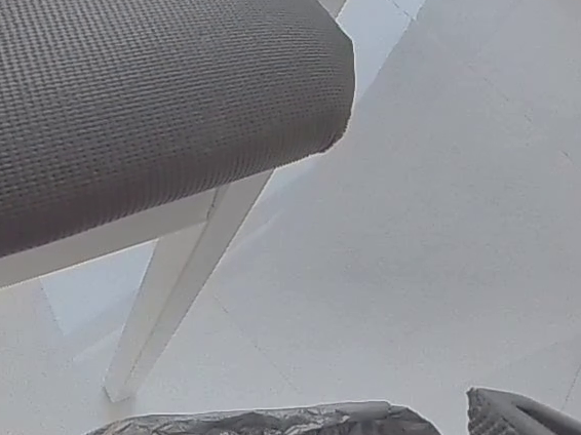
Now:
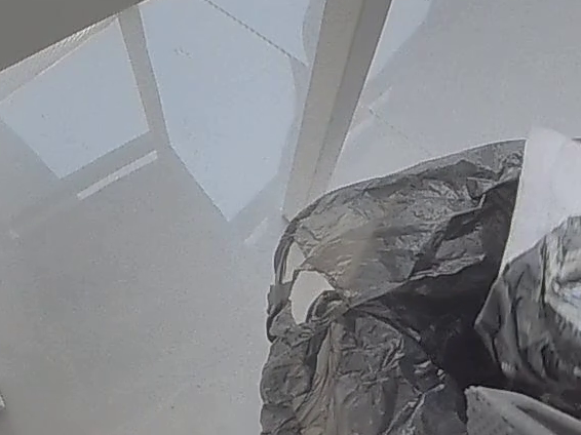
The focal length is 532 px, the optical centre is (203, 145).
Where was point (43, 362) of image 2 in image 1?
out of view
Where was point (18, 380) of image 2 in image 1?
out of view
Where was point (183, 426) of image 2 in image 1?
out of view
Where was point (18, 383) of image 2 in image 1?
out of view
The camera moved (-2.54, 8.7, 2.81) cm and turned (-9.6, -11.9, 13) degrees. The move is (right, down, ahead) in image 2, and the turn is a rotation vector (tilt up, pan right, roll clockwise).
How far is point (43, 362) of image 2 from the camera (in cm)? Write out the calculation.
In image 1: out of view, so can't triangulate
Depth by eye ≈ 44.2 cm
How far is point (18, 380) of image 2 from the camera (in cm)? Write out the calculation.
In image 1: out of view, so can't triangulate
Depth by eye ≈ 43.5 cm
